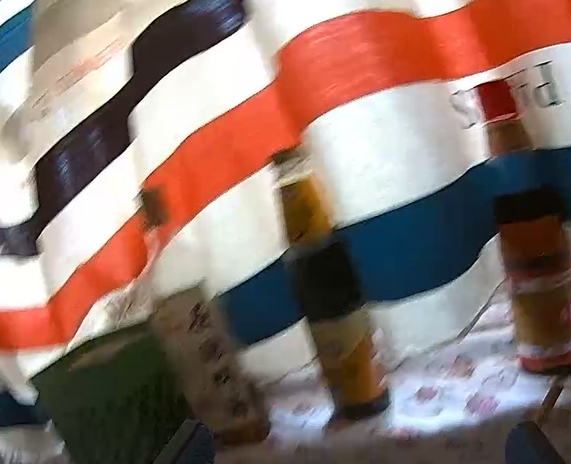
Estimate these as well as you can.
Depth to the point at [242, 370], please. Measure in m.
Around 0.361 m.
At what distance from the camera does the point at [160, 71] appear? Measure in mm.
360 mm from the camera.
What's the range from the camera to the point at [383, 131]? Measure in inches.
Maybe 10.4 in.
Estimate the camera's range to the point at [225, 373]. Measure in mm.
352 mm from the camera.
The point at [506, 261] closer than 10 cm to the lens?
No
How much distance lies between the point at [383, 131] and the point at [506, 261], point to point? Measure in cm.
My estimate is 14.9 cm.
